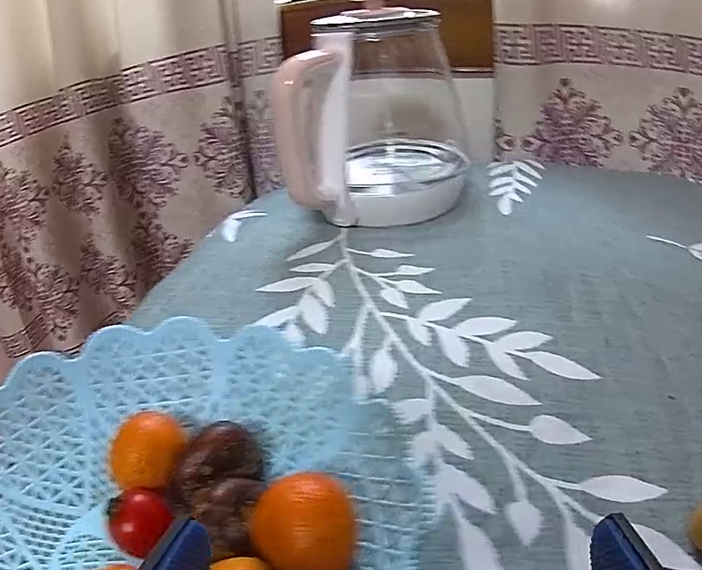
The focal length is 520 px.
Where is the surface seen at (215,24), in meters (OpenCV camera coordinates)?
(-0.172, -0.332, 0.580)

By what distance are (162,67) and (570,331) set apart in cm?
58.4

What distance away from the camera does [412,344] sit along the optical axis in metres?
0.300

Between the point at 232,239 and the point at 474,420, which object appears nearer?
the point at 474,420

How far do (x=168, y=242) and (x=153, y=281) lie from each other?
89 mm

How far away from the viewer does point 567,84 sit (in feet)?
1.845

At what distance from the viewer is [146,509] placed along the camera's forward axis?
17.7 cm

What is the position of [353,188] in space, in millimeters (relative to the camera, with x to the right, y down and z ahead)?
(2, -87, 462)

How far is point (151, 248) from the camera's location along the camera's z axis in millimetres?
753

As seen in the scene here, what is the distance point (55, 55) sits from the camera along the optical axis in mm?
582

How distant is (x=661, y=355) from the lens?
0.870 feet

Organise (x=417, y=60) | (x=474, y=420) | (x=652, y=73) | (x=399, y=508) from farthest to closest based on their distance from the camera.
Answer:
(x=652, y=73), (x=417, y=60), (x=474, y=420), (x=399, y=508)

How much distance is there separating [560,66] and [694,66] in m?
0.174

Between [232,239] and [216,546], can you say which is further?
[232,239]

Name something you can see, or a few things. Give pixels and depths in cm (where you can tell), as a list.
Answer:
- light-blue lattice basket (7, 503): 18.4 cm
- glass kettle (381, 137)

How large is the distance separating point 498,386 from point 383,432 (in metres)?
0.101

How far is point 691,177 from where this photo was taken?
563 mm

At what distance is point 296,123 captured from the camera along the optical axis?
0.390m
